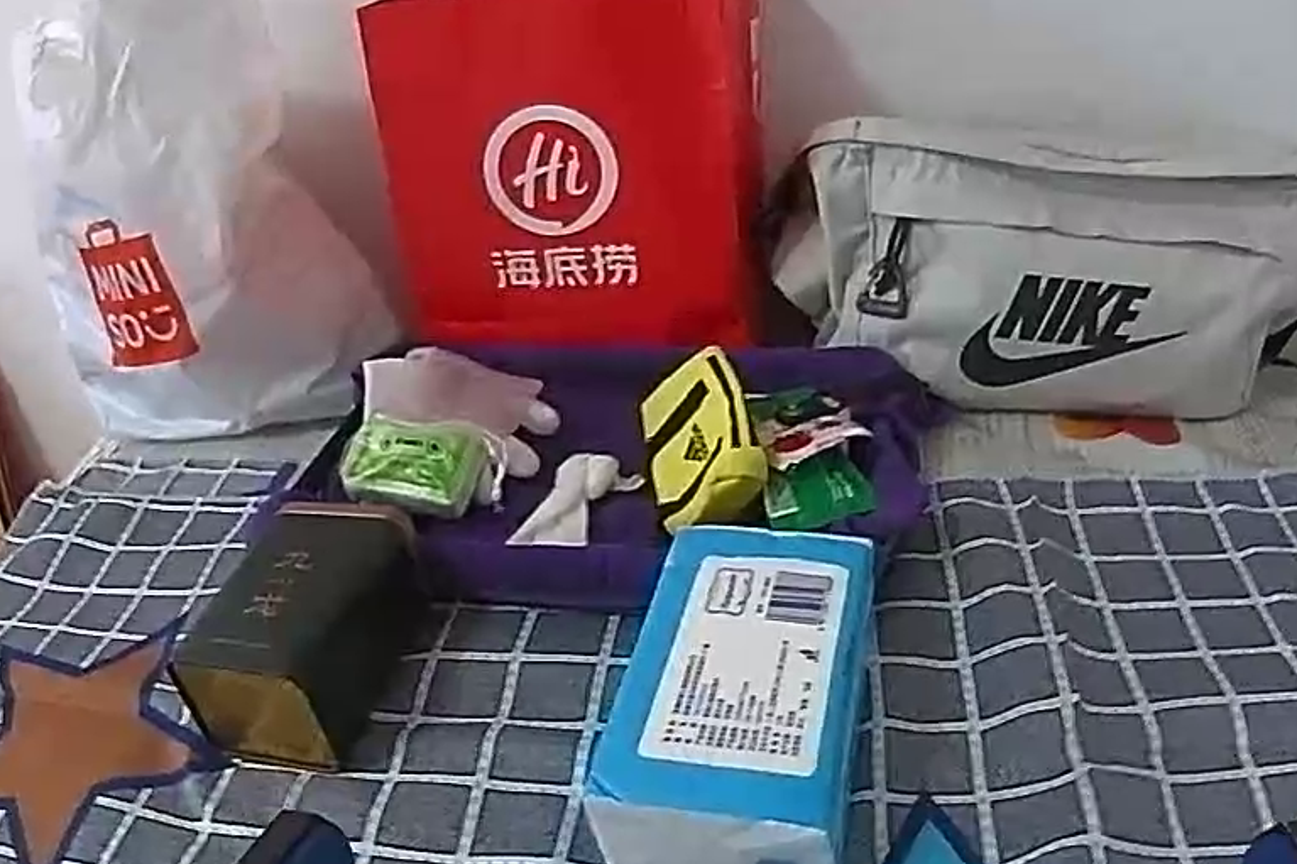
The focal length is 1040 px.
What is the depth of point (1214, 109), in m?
0.674
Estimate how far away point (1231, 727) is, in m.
0.435
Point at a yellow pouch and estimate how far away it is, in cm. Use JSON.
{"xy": [705, 462], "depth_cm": 55.1}
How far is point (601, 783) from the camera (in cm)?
35.9
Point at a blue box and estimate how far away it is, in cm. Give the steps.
Position in the image: (724, 744)
Edge pixels: (619, 693), (858, 726)
Size in pixels = sqrt((858 - 619)^2 + (726 - 693)^2) = 241 px
Real size: about 9.2 cm
Depth = focal length * real size / size in pixels = 1040 * 9.2 / 241 = 39.7 cm
